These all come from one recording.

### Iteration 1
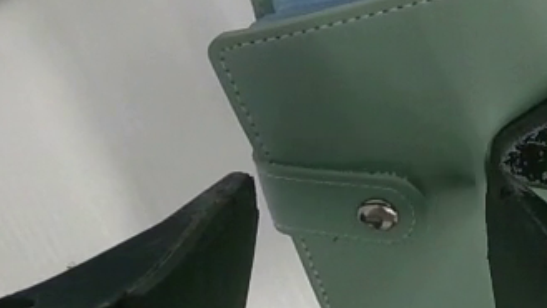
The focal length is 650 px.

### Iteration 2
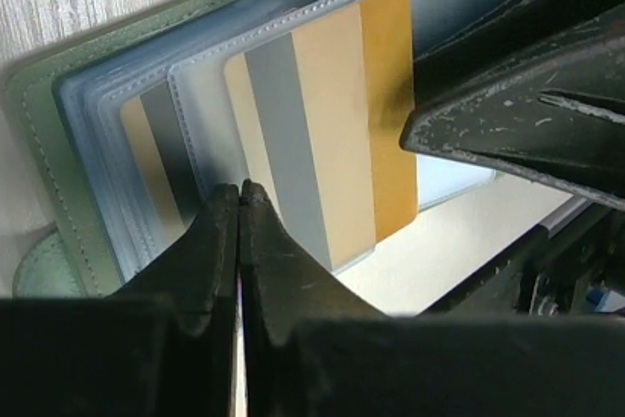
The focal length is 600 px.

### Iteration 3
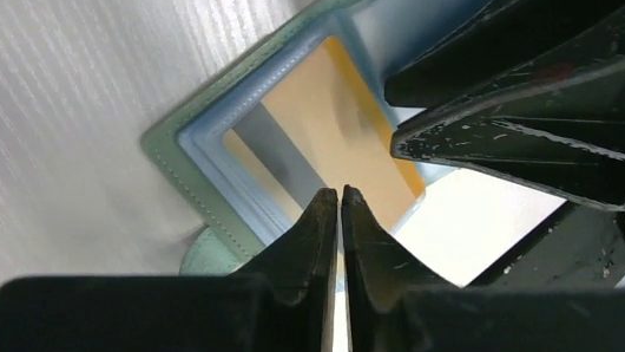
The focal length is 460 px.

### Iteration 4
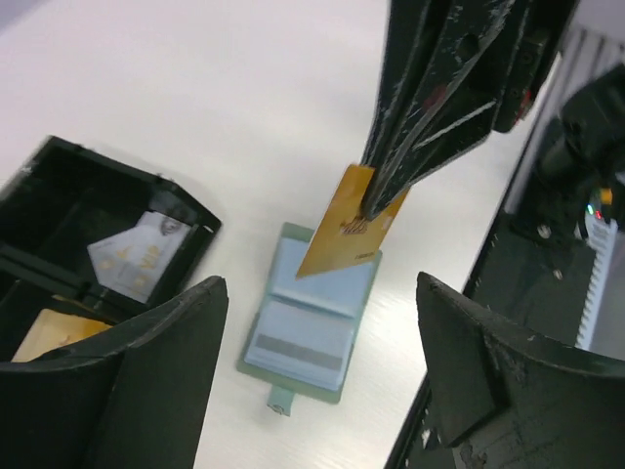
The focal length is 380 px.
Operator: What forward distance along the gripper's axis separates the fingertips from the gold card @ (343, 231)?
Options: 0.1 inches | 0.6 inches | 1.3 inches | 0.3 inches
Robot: 1.3 inches
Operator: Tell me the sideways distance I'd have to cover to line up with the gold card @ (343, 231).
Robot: right by 0.4 inches
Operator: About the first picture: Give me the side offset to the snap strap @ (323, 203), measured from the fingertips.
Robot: left by 0.4 inches
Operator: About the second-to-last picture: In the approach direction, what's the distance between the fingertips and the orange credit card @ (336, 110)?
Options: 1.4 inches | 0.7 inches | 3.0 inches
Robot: 1.4 inches
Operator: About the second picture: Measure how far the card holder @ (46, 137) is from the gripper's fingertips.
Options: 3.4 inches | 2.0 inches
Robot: 2.0 inches
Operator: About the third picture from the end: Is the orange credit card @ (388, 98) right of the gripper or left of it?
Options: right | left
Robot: right
